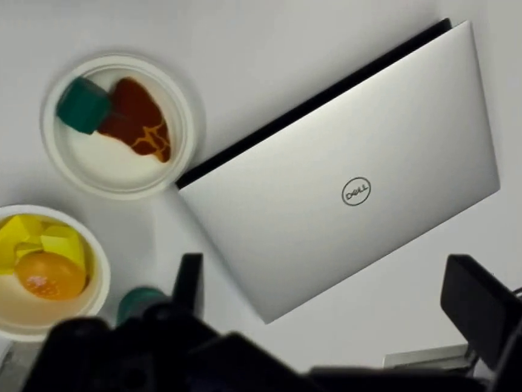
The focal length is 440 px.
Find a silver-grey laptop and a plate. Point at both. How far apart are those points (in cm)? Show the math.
Silver-grey laptop: pixel (307, 182), depth ≈ 49.5 cm
Plate: pixel (117, 186), depth ≈ 48.3 cm
Gap in the image plane ≈ 20.9 cm
Depth gap = 49.5 - 48.3 = 1.2 cm
Distance = sqrt(gap in the image plane^2 + depth gap^2) = sqrt(20.9^2 + 1.2^2) = 20.9 cm
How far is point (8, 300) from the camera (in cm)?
46.5
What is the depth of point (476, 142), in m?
0.524
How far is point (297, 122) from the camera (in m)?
0.463
